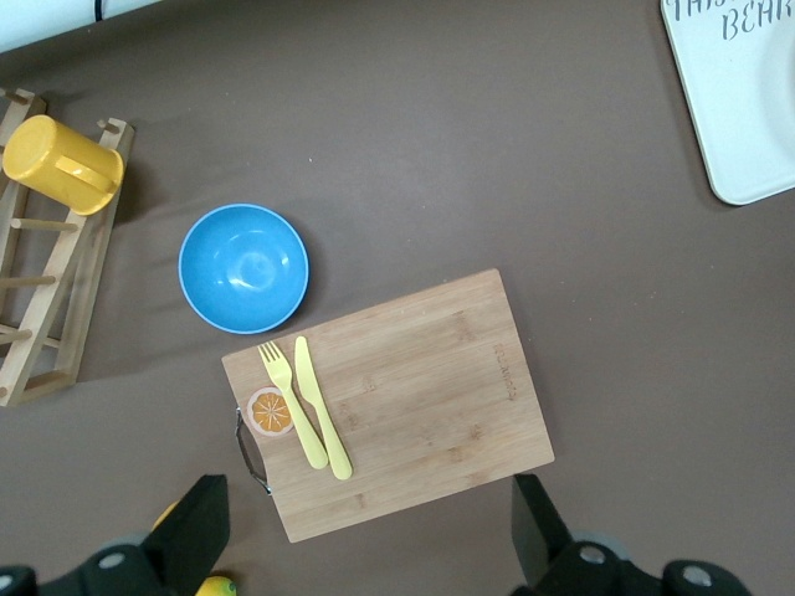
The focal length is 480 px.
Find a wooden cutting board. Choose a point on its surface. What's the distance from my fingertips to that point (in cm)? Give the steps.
Where the fingertips would meet: at (371, 485), depth ≈ 16.4 cm
Wooden cutting board: at (410, 397), depth ≈ 54.8 cm
Forward = object depth - fingertip depth = 54.8 - 16.4 = 38.4 cm
Right of the fingertips ≈ 2.1 cm
Down from the fingertips ≈ 4.5 cm
Straight-line distance = √(forward² + right² + down²) = √(38.4² + 2.1² + 4.5²) = 38.7 cm
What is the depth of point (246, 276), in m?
0.534
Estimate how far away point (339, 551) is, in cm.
57.9
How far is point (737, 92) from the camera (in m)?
0.535
